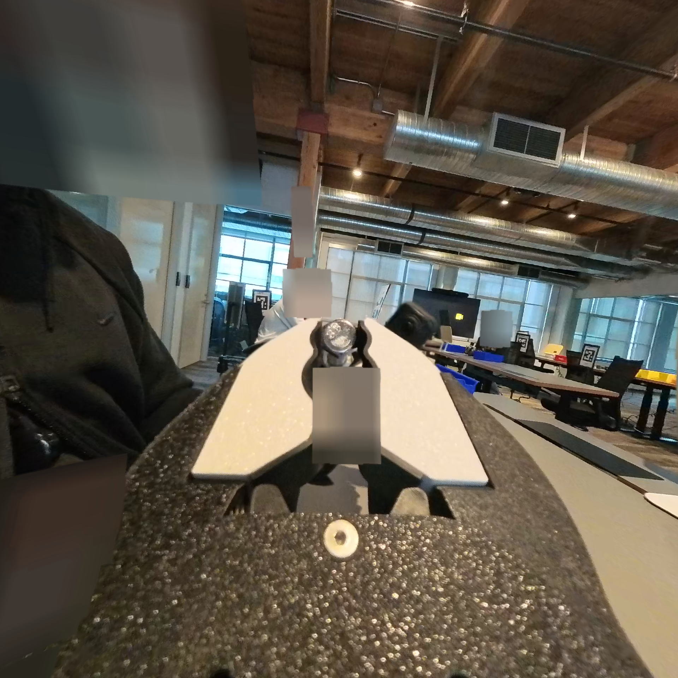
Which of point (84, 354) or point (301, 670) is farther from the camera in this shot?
point (84, 354)

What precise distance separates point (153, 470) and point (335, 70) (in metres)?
3.785

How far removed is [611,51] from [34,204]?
12.499ft

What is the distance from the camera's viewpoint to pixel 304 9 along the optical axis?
7.396ft

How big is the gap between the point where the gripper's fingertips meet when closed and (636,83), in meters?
3.529

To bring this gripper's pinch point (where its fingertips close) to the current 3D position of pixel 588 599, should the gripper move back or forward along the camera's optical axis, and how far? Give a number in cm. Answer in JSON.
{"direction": "back", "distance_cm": 9.8}

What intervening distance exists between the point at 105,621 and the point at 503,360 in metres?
4.482

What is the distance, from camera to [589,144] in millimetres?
3202

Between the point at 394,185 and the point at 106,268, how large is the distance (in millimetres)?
4739

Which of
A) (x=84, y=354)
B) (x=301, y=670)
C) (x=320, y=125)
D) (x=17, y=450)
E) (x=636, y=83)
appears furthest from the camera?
(x=320, y=125)

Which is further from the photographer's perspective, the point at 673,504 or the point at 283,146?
the point at 283,146

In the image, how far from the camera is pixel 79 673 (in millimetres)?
36

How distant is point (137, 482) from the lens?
60mm

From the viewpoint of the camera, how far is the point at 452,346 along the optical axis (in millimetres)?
4032

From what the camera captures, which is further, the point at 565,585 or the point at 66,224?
the point at 66,224

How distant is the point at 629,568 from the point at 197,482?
0.423 metres

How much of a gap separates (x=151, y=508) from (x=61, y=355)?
0.238m

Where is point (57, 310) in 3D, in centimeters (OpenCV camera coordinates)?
(-22.3, -2.2, 22.5)

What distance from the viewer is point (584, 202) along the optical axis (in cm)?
426.7

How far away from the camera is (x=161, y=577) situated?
0.143ft

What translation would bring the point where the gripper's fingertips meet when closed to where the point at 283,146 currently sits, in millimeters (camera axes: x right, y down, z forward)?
(-737, -2563, 3651)

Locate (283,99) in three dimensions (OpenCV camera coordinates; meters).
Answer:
(-0.561, -2.411, 2.867)

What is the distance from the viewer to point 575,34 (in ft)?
7.139

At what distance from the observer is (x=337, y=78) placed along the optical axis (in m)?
2.838

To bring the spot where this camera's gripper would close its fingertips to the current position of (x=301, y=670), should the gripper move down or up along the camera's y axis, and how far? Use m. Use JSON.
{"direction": "down", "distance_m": 0.053}

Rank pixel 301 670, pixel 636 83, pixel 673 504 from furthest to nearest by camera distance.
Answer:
pixel 636 83
pixel 673 504
pixel 301 670

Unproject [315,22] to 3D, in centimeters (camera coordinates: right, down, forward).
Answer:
(-16.5, -225.3, 202.4)
